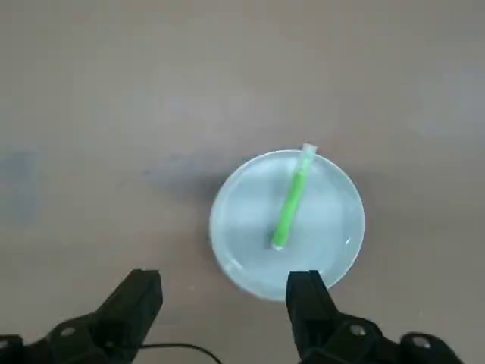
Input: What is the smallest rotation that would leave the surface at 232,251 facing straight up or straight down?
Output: 10 degrees
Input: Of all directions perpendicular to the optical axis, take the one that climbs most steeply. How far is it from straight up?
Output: 85 degrees
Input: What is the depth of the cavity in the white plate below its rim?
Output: 11 mm
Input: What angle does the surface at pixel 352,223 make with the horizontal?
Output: 18 degrees
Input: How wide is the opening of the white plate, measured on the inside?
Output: 175 mm
